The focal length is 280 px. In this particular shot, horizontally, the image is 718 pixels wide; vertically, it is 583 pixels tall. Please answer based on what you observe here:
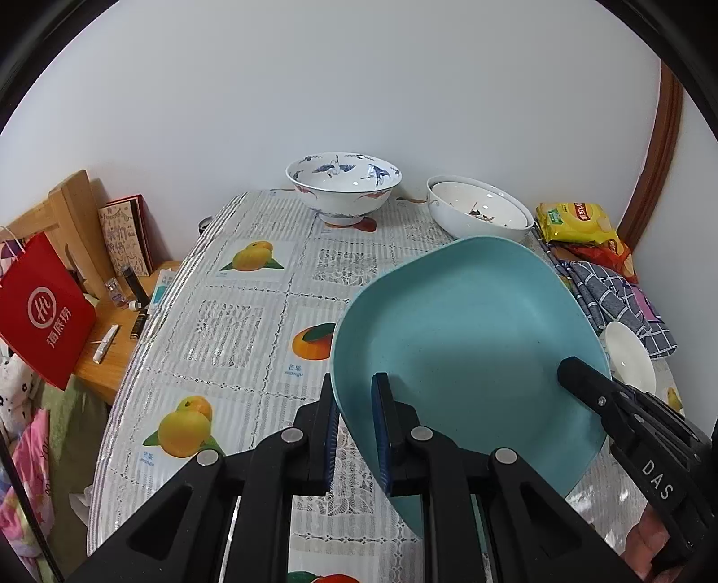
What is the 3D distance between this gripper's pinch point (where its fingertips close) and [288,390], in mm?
128

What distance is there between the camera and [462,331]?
14.5 cm

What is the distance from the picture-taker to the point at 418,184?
19.54 inches

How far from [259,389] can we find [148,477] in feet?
0.471

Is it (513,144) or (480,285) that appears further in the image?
(513,144)

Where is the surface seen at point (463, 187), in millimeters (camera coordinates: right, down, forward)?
(211, -243, 467)

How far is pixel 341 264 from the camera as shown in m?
0.358

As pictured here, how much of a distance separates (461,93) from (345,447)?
56.1cm

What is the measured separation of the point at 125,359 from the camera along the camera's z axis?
405mm

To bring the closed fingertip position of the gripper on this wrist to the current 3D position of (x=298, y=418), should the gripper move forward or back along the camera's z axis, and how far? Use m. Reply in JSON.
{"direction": "back", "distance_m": 0.040}

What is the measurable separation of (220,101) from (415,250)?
467 mm

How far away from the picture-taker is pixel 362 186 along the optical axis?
460mm

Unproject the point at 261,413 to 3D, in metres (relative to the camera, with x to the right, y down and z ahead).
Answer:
(-0.081, 0.088, 0.221)

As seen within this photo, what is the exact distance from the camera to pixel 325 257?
0.364m

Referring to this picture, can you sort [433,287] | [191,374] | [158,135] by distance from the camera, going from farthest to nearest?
[158,135] > [191,374] > [433,287]

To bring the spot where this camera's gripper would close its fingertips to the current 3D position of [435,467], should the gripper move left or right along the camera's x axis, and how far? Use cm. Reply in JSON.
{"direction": "right", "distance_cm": 2.2}

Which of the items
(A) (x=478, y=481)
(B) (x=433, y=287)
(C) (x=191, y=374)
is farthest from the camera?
(C) (x=191, y=374)

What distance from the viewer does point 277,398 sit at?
23.2cm

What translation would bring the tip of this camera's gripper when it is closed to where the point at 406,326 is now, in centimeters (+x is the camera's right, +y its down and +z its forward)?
(2.8, -2.7, 1.4)

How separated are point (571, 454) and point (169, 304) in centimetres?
41.1

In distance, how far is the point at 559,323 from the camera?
0.433 feet

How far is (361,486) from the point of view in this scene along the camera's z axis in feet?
0.610

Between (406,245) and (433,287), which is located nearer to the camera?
(433,287)

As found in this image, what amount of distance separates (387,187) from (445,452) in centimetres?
35.2

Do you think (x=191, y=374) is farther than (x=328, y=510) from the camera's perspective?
Yes

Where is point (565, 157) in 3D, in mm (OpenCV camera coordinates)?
(459, -338, 396)
